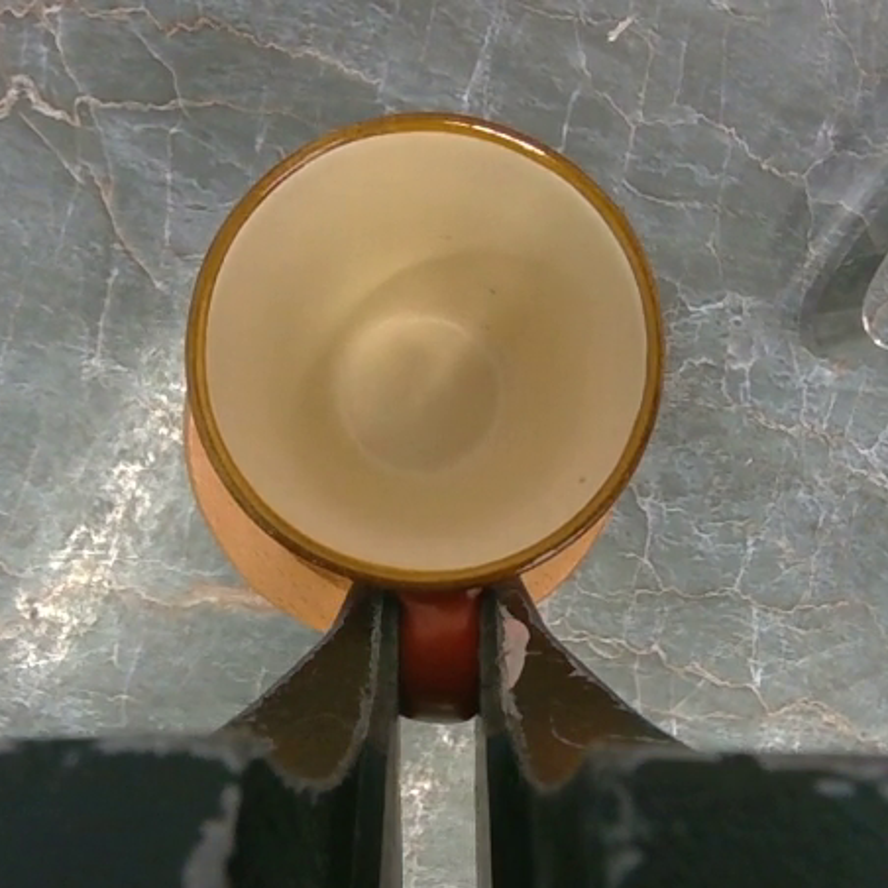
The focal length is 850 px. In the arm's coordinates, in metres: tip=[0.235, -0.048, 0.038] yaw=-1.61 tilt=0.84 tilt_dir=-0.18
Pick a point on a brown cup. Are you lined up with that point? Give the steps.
Brown cup: pixel (425, 334)
Going straight down, the gripper lands at: (442, 580)
Error right in the picture ≈ -0.006 m
Error up in the picture ≈ 0.040 m
Picture right, in the arm's axes = (cos(yaw), sin(yaw)) = (cos(-1.61), sin(-1.61)) = (-0.039, -0.999)
Picture up, in the arm's axes = (-sin(yaw), cos(yaw)) = (0.999, -0.039)
Move = error right × picture right + error up × picture up = -0.006 × (-0.039, -0.999) + 0.040 × (0.999, -0.039) = (0.040, 0.004) m
Target = tip + move = (0.235, -0.048) + (0.040, 0.004) = (0.275, -0.044) m
Distance to move = √(0.040² + 0.004²) = 0.040 m
Lined up (within 0.02 m)? 0.040 ≥ 0.02, so no
